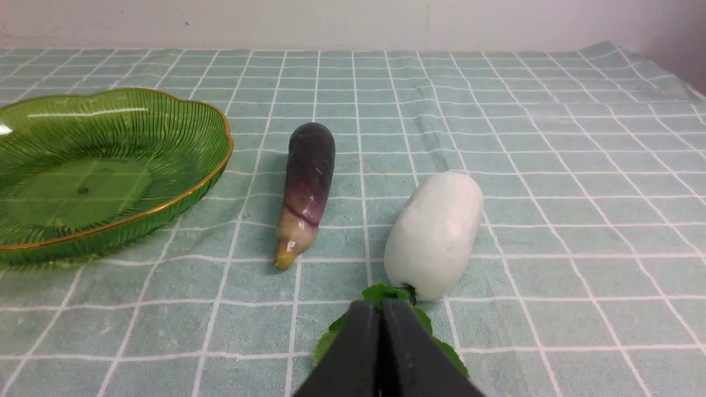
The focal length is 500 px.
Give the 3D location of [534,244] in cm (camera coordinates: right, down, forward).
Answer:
(12.6, 2.7, 37.1)

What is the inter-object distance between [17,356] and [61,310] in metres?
0.037

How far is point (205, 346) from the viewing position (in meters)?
0.287

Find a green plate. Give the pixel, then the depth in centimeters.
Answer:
(94, 171), 44.2 centimeters

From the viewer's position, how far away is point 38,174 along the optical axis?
0.436 metres

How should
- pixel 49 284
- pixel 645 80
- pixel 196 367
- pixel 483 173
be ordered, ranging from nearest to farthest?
pixel 196 367 → pixel 49 284 → pixel 483 173 → pixel 645 80

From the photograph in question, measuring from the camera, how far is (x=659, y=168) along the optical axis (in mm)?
468

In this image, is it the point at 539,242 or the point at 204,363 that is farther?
the point at 539,242

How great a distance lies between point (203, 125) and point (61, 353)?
24.5 cm

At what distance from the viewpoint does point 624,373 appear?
280mm

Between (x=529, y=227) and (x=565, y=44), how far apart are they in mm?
470

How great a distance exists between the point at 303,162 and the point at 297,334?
147 mm

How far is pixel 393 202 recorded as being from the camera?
1.353ft

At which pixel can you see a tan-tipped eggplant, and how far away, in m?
(306, 190), 0.370 m

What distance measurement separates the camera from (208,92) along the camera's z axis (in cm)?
59.6

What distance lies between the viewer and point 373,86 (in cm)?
62.3

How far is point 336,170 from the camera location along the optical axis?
456mm

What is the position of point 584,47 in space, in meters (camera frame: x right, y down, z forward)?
(0.329, -0.239, 0.747)

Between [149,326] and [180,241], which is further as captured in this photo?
[180,241]
